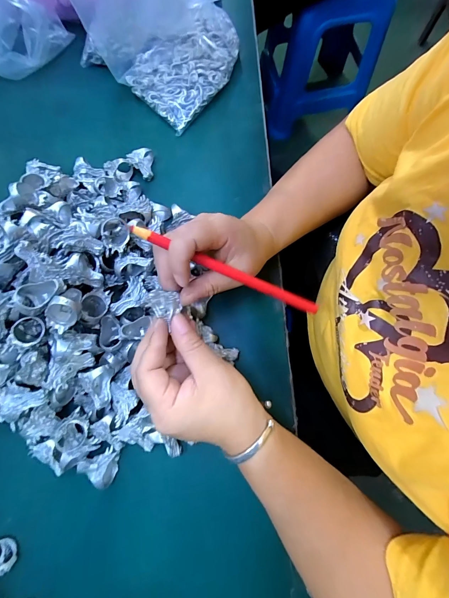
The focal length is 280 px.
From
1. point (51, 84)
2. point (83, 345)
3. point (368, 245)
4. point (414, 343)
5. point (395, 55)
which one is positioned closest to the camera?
point (414, 343)

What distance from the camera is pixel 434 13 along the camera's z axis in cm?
98.8

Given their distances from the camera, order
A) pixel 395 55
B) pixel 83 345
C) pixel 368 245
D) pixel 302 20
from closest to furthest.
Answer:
pixel 368 245 → pixel 83 345 → pixel 302 20 → pixel 395 55

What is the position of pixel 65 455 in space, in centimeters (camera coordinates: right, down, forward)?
(-14.5, 13.9, 27.4)

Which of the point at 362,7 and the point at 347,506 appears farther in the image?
the point at 362,7

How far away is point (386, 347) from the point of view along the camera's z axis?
21.9 centimetres

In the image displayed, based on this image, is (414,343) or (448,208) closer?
(448,208)

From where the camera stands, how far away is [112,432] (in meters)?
0.280

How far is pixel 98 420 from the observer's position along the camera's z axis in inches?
11.10

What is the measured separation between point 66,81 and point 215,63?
0.233 metres

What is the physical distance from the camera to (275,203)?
28.5 centimetres

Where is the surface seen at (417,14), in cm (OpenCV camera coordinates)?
(75.0, -111.1, 98.9)

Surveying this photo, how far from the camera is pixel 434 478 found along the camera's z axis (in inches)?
6.62

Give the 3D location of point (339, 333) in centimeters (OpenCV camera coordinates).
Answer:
(10.3, 2.8, 26.0)

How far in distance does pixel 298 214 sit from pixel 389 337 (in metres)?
0.142

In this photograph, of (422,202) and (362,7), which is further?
(362,7)

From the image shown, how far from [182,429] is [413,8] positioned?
1.611 metres

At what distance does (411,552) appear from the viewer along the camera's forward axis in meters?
0.208

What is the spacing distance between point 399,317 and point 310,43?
3.070 feet

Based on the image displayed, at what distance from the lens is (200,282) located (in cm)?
23.5

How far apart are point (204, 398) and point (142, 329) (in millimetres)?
106

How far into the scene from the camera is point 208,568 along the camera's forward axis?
29.0 centimetres

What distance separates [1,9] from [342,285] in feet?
1.881
